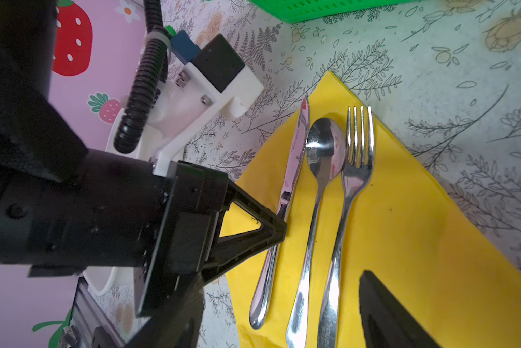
Operator: Which image half, right or left, should the arm drop a lid in so it shares a side with the part of the napkin seen at x=411, y=238?
Robot: Right.
Operator: Is the horizontal gap from the napkin seen at x=411, y=238 to the left edge bigger than half the image width?
Robot: Yes.
